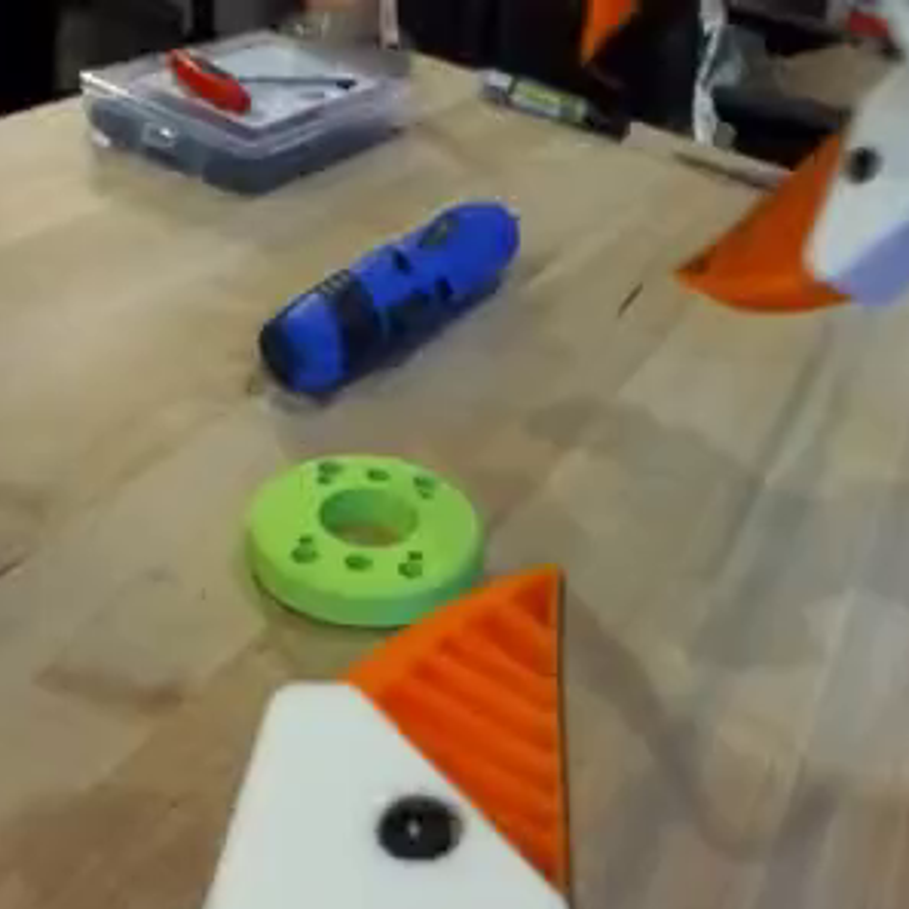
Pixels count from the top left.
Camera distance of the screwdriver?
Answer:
21.4 in
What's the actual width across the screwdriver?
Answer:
1.9 in
